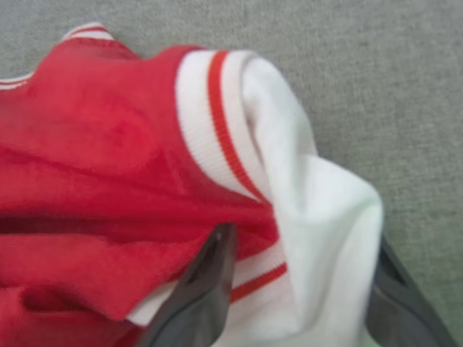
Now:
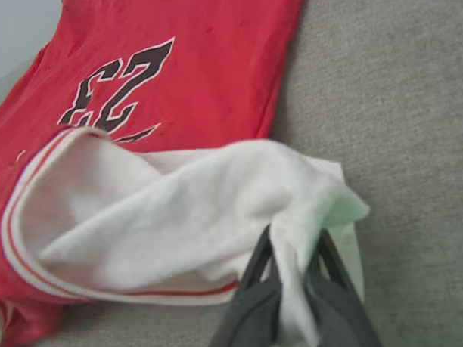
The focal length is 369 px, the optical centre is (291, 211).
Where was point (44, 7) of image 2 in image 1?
out of view
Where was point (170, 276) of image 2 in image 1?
moved
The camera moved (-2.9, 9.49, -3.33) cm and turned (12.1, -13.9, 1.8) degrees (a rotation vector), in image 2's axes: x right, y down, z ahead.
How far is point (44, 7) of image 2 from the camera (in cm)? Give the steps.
Same point in image 1: out of view, so can't triangulate
Depth by eye: about 61.8 cm
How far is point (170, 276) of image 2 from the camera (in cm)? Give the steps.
Same point in image 1: it moved, so can't triangulate
Depth by eye: about 12.4 cm
